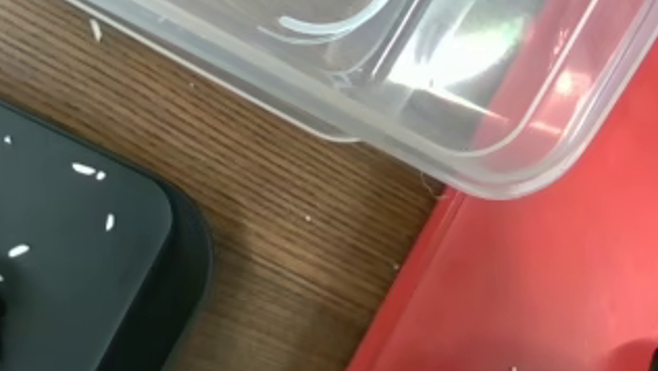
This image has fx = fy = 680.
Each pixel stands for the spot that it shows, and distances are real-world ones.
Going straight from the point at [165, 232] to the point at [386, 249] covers 77 mm.
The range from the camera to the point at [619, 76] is 128 mm.
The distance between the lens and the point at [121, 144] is 212 mm.
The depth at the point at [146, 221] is 217 mm.
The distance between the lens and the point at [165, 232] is 220 mm.
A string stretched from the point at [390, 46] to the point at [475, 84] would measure 33 mm.
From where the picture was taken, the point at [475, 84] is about 230 mm away.
